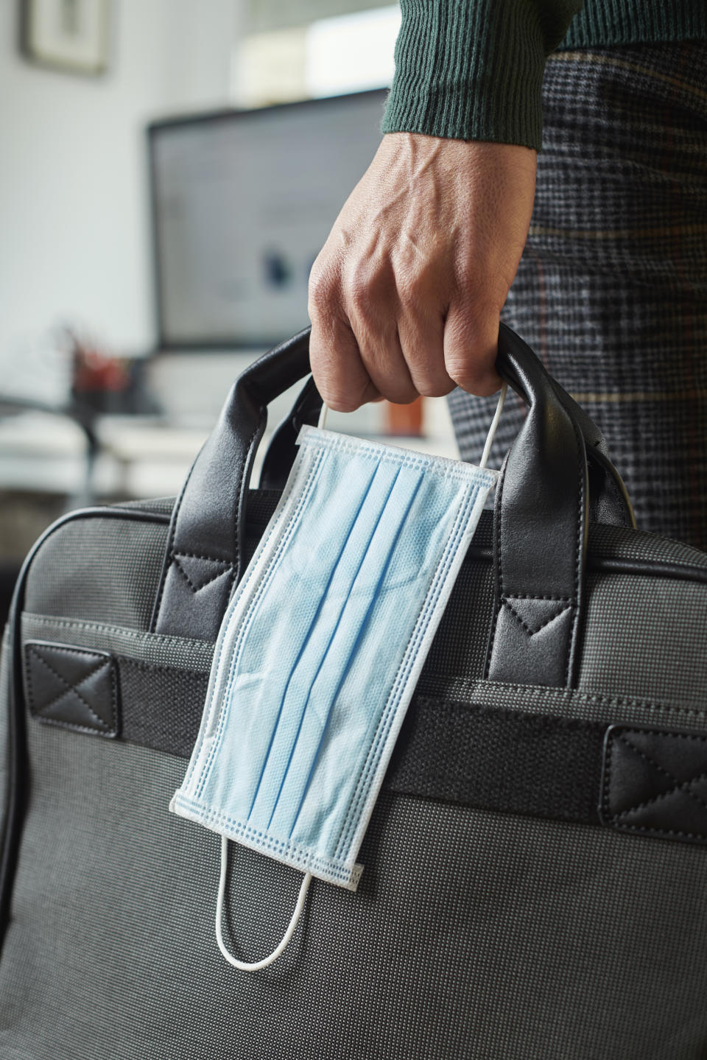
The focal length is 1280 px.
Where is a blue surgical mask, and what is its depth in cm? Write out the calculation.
Position in the image: (327, 652)
Edge pixels: (224, 953), (398, 448)
Size in the image = √((398 - 224)² + (953 - 448)²) = 534 px
Physical size ≈ 20.2 cm
Depth = focal length × physical size / size in the image = 1280 × 20.2 / 534 = 48.4 cm
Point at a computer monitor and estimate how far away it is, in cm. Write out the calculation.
Position in the image: (250, 213)
Edge pixels: (168, 349), (322, 99)
Size in the image = √((322 - 168)² + (349 - 99)²) = 294 px
Physical size ≈ 38.2 cm
Depth = focal length × physical size / size in the image = 1280 × 38.2 / 294 = 166.3 cm
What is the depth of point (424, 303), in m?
0.47
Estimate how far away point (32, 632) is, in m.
0.56
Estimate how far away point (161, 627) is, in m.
0.52
